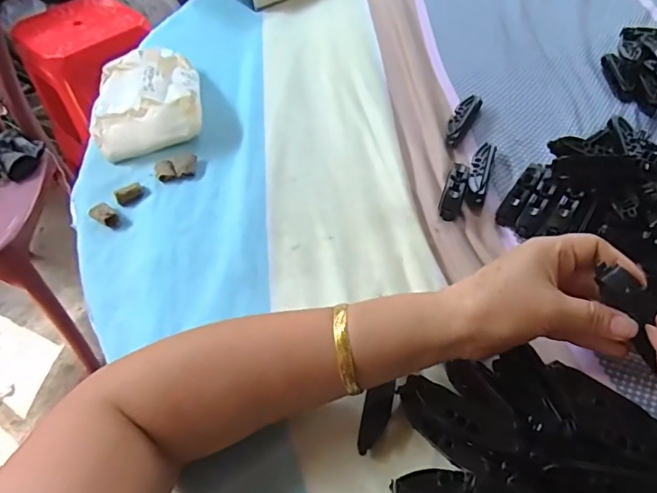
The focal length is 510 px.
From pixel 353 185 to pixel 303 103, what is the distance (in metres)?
0.14

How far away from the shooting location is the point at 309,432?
327mm

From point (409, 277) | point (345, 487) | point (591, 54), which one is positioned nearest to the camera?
point (345, 487)

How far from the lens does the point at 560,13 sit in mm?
652

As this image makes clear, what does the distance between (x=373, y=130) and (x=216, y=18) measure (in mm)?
333

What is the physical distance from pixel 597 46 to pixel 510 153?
24.5 centimetres

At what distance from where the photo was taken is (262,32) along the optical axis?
675 mm

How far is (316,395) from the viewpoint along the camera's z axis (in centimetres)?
30.3

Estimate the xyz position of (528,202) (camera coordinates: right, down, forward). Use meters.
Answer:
(0.173, -0.039, 0.420)

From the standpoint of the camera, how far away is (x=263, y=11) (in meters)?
0.71

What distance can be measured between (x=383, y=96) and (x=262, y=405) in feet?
1.24

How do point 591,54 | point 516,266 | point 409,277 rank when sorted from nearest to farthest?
1. point 516,266
2. point 409,277
3. point 591,54

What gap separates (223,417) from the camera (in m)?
0.30

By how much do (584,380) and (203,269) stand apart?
0.30 meters

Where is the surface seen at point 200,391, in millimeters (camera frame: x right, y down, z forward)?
(-71, 82, 296)

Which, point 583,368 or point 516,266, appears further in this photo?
point 583,368

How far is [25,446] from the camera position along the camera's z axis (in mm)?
289

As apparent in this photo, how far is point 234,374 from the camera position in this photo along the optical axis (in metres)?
0.29

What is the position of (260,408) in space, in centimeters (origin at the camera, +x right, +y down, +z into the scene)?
(-3.8, 9.4, 30.1)

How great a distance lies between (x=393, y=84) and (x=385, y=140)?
0.10 meters

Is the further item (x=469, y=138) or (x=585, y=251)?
(x=469, y=138)

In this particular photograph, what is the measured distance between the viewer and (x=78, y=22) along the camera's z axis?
155.3cm

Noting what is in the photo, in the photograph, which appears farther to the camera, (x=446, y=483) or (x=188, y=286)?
(x=188, y=286)
